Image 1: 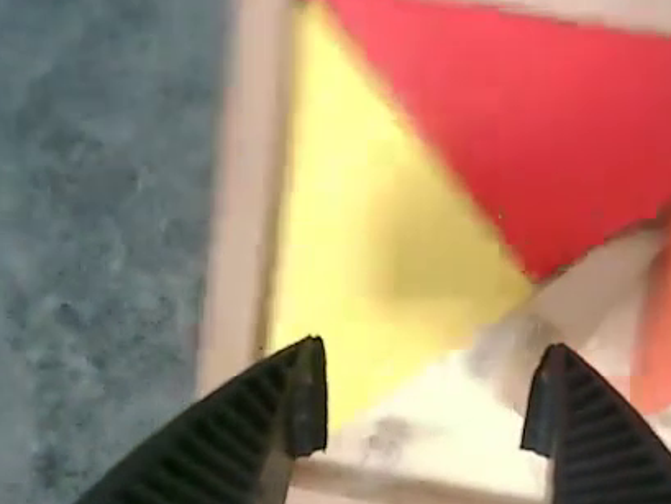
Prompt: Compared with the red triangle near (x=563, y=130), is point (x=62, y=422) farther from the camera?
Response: yes

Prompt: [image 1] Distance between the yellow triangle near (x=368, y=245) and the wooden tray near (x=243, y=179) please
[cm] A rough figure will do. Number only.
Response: 3

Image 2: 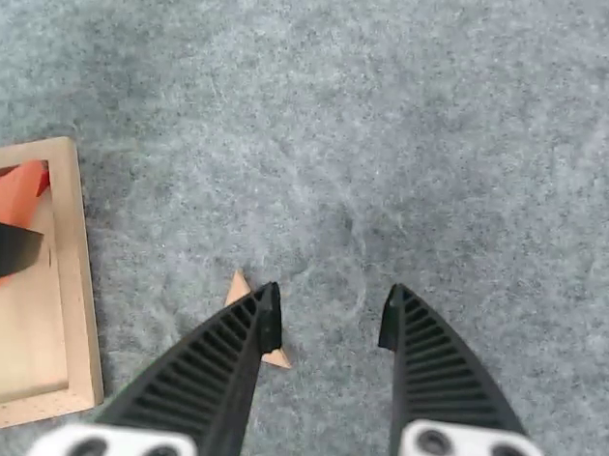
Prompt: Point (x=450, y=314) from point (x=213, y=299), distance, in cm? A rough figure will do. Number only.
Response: 11

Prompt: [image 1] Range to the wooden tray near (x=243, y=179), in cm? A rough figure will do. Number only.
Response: 14

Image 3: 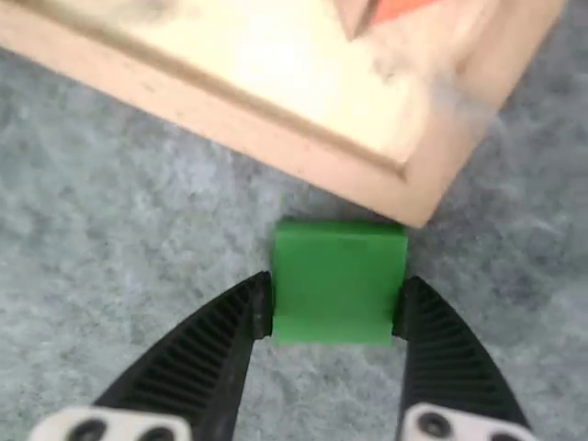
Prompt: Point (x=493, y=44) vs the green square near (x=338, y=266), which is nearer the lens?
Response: point (x=493, y=44)

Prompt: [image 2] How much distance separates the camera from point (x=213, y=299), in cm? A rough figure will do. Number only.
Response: 20

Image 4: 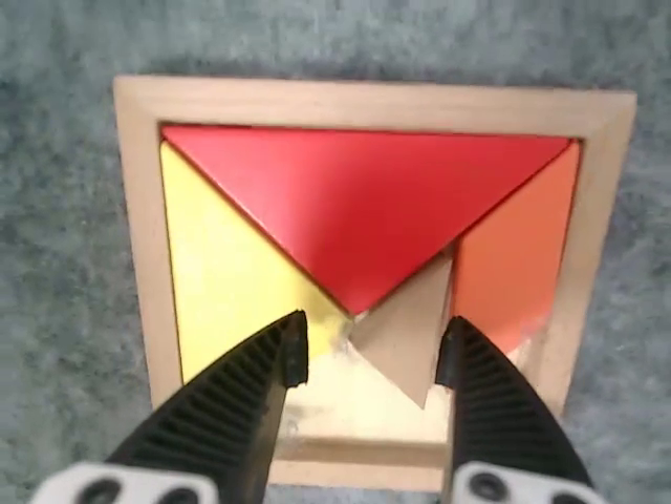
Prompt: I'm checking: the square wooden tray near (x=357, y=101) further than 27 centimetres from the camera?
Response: no

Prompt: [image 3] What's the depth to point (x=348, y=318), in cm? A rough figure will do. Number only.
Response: 12

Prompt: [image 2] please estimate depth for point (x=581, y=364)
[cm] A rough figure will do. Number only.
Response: 19

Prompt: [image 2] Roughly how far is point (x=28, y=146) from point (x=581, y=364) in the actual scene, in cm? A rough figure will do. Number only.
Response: 27

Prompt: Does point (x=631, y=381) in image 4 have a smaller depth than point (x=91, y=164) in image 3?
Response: no

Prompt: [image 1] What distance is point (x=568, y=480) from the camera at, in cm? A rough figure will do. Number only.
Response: 9

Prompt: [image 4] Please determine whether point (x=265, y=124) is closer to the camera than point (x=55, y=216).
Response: yes

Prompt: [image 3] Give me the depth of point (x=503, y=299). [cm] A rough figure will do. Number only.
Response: 13

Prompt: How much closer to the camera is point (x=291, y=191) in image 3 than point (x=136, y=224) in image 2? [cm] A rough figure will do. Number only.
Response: 9

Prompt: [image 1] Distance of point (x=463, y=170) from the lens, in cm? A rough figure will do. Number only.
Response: 13

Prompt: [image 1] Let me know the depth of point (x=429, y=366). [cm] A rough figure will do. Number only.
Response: 15

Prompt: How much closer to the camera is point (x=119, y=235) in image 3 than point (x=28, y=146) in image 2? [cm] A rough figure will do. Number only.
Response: 8

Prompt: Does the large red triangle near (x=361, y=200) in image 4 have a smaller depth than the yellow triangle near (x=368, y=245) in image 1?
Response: yes

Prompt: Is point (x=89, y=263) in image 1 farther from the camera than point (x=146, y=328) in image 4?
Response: yes

